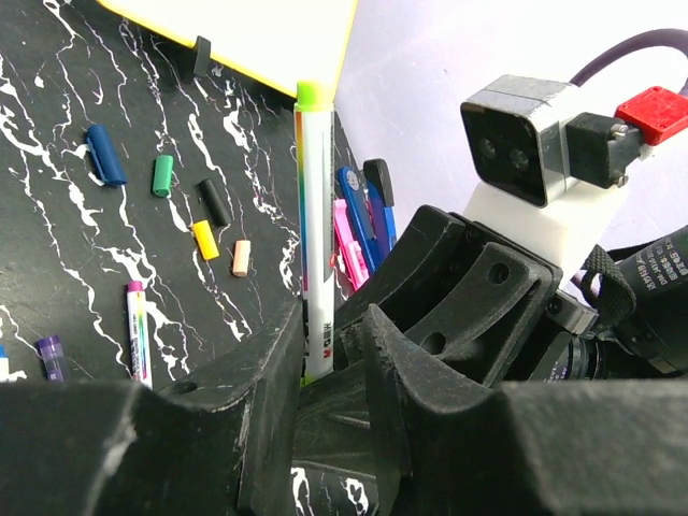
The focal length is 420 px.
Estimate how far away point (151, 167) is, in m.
0.320
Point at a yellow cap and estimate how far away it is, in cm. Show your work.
Position in the image: (201, 228)
Edges: (199, 222), (212, 258)
Size in pixels = sqrt((212 - 199)^2 + (258 - 222)^2) = 38 px
Physical size ≈ 3.1 cm
Distance from the camera = focal length * physical size / size in pixels = 420 * 3.1 / 38 = 34.3 cm
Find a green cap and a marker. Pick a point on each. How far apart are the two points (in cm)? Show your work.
Green cap: pixel (166, 161), depth ≈ 32.1 cm
Marker: pixel (314, 110), depth ≈ 11.7 cm
Gap across the image ≈ 12.8 cm
Depth gap = 32.1 - 11.7 = 20.4 cm
Distance = sqrt(gap across the image^2 + depth gap^2) = sqrt(12.8^2 + 20.4^2) = 24.1 cm
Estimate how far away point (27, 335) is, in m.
0.225
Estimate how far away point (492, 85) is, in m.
0.163
